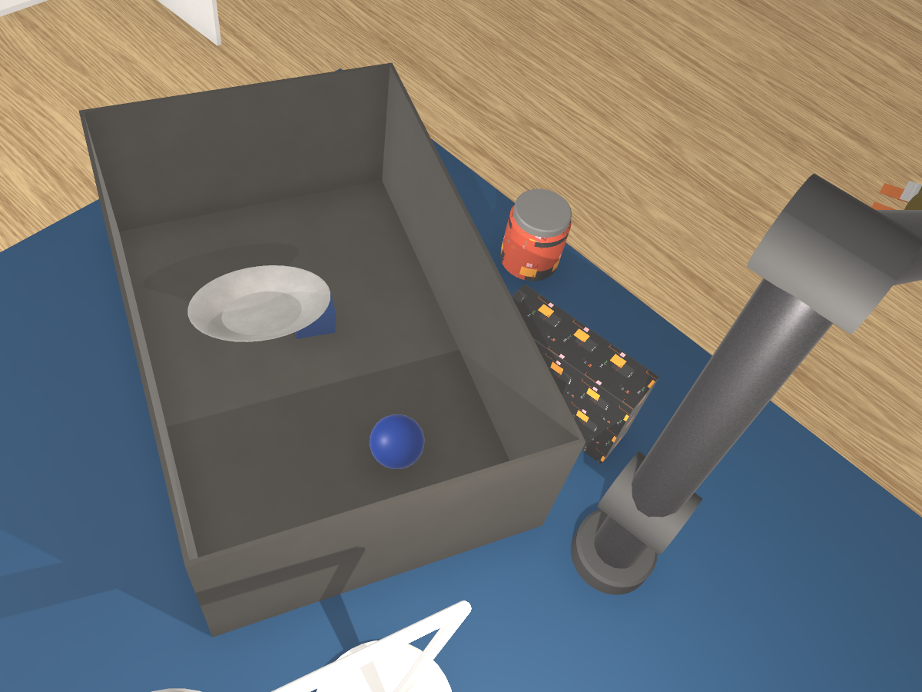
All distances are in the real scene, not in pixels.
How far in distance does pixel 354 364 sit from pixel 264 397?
0.410 ft

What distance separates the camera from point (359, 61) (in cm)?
247.3

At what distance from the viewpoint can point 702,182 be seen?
93.32 inches

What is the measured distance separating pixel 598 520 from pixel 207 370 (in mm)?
528

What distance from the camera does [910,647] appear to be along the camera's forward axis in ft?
3.424

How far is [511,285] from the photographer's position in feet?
4.182

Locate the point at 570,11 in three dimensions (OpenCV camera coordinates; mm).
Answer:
(340, -1039, 2726)

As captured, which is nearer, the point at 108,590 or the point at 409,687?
the point at 409,687

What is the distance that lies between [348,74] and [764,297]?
0.729 m

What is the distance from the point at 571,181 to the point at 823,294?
1793mm

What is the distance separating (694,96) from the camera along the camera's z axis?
2569 mm

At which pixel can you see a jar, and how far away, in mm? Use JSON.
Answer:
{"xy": [535, 234], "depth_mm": 1200}

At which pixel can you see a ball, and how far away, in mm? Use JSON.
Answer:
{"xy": [396, 441], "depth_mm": 1038}

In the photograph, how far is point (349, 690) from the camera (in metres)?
0.922

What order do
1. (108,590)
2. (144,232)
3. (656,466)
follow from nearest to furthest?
(656,466)
(108,590)
(144,232)

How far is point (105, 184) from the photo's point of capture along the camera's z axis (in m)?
1.161

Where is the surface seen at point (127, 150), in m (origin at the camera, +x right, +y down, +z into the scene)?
(-0.428, -0.251, 1.129)

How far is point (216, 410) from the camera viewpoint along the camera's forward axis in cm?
110.0

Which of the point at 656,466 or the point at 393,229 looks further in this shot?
the point at 393,229
